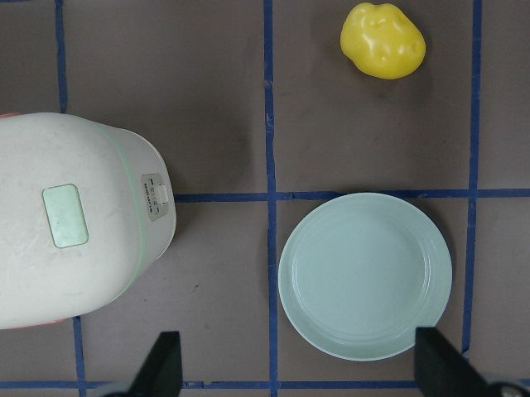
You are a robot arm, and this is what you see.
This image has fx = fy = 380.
[request] Before grasping, in my camera's picture, do I need to go up or down to point straight at the green button seen at x=65, y=214?
[reply] up
[request] Tell me whether the green button seen at x=65, y=214 is left or right of the end effector.
[reply] left
[request] what's the forward distance to the green button seen at x=65, y=214 from the fingertips along the tool axis
(Unit: meters) A rough figure will do. Just the number.
[reply] 0.13
